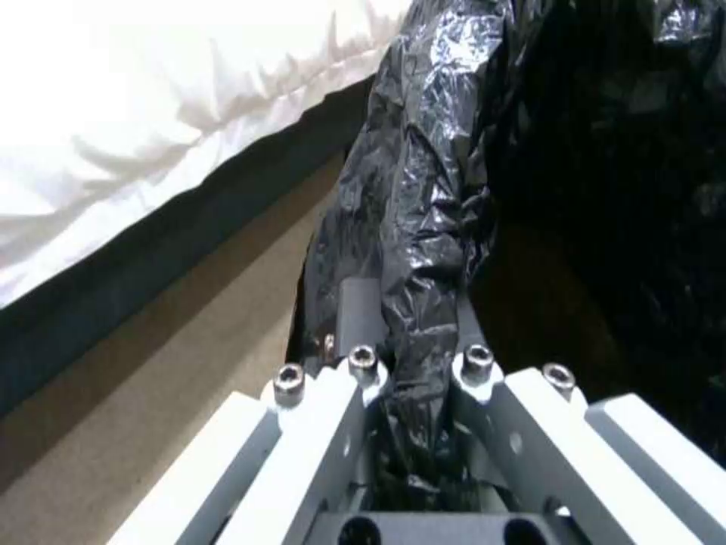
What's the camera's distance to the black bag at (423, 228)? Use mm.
108 mm.
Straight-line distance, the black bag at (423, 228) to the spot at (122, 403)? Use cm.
64.9 cm.
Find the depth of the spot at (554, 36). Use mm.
160 mm.
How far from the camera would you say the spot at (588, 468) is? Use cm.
6.2 cm.
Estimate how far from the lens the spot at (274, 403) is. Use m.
0.089 m.
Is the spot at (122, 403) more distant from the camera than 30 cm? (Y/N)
Y.
